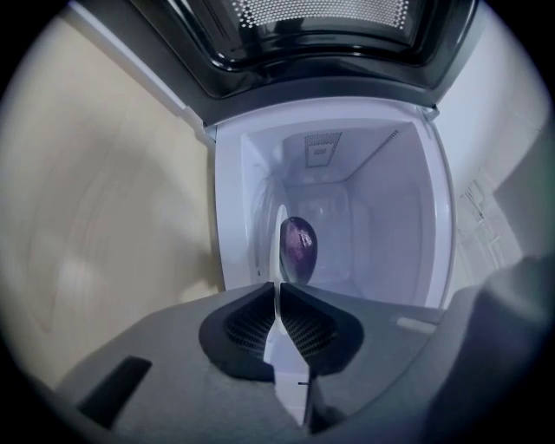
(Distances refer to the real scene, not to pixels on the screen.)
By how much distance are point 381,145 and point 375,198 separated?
0.322 feet

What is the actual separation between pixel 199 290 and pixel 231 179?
0.114 meters

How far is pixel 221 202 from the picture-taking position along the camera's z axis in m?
0.118

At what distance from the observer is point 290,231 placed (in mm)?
128

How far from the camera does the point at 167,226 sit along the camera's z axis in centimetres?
8.8

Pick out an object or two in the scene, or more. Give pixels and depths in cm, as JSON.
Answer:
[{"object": "dark purple eggplant", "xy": [297, 246], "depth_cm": 12.5}]

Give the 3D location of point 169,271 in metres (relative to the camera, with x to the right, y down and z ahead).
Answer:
(-0.088, 0.042, 0.084)

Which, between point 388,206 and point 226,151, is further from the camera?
point 388,206

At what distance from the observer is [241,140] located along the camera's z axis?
0.378 feet

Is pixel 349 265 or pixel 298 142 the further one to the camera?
pixel 349 265

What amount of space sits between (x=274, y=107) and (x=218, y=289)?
0.667ft

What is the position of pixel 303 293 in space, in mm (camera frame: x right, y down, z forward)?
(18, 52, 84)

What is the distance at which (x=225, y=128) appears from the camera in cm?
11.5

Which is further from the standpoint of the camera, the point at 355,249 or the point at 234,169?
the point at 355,249

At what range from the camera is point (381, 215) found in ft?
0.624

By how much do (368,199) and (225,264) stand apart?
0.267 meters

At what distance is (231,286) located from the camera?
11.7cm

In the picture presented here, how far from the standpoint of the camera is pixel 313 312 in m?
0.071
